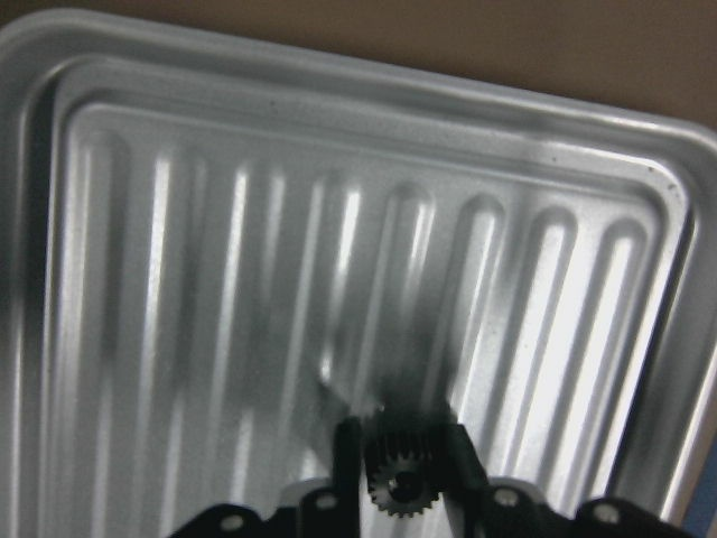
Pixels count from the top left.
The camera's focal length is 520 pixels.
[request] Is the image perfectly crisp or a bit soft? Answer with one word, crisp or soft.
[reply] soft
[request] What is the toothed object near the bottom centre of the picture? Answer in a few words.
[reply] a small dark gear
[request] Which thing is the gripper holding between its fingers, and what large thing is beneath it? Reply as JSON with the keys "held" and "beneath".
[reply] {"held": "gear", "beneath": "ribbed metal tray"}
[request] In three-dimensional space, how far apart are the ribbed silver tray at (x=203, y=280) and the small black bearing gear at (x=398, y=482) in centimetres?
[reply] 7.6cm.
